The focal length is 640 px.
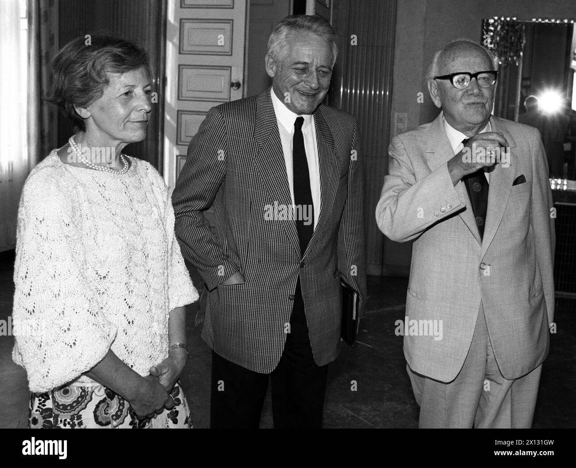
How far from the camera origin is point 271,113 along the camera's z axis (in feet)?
7.29

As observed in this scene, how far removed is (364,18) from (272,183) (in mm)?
5354

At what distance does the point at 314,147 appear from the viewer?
7.42ft

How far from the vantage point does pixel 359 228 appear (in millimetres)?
2422

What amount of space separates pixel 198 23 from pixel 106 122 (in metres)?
5.80

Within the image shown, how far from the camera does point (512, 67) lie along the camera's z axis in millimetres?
6664

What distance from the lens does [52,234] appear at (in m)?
1.40

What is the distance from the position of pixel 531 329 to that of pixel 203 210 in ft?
3.82

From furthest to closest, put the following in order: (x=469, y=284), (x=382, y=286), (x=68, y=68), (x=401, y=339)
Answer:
1. (x=382, y=286)
2. (x=401, y=339)
3. (x=469, y=284)
4. (x=68, y=68)

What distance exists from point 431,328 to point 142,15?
6.71 metres

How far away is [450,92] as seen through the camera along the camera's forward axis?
2.03 meters

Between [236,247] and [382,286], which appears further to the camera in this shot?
[382,286]

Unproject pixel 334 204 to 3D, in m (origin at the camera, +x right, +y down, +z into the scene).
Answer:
(0.16, -0.10, 2.21)

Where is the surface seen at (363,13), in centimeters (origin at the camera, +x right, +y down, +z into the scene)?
(82, -237, 694)

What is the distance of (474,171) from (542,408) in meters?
2.44

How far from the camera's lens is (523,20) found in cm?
661

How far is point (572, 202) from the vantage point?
6500mm

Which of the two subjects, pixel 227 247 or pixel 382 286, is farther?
pixel 382 286

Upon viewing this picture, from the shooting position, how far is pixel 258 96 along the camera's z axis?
7.52 ft

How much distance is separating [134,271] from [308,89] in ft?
3.00

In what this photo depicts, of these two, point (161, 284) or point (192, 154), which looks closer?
point (161, 284)

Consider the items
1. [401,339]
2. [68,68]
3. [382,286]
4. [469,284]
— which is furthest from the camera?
[382,286]

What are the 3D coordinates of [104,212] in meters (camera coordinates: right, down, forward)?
(-0.44, -0.05, 1.54)
